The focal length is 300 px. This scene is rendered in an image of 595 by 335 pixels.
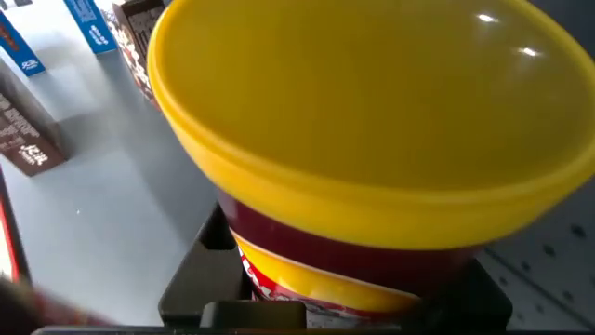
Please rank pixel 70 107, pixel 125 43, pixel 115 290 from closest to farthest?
1. pixel 115 290
2. pixel 125 43
3. pixel 70 107

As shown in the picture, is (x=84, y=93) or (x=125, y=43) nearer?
(x=125, y=43)

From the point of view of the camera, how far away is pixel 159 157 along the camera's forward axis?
0.401 meters

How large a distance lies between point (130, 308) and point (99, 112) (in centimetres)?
30.3

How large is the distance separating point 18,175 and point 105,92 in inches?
6.35

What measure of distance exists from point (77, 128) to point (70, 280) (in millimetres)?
228

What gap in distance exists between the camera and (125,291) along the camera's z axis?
28.4 centimetres

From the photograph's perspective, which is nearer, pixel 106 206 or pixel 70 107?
pixel 106 206

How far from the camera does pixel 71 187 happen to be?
0.371 metres

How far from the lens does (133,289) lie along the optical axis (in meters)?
0.285

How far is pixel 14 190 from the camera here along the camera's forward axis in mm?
374

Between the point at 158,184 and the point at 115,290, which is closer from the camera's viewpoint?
the point at 115,290

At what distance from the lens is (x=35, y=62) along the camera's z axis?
1.597ft

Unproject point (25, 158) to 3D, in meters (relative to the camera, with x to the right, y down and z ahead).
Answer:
(-0.318, -0.010, 0.360)

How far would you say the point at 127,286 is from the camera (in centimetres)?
28.7

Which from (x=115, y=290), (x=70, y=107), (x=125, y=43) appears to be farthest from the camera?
(x=70, y=107)

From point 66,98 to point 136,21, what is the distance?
23.9 cm

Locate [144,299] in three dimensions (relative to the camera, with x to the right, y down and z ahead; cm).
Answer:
(-13.7, 12.1, 27.8)

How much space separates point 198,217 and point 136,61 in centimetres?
19.8

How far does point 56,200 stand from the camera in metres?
0.360

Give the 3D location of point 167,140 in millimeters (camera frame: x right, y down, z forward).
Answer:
(-175, -37, 422)

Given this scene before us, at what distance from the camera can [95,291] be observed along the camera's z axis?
0.935ft

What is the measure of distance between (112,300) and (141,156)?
187mm
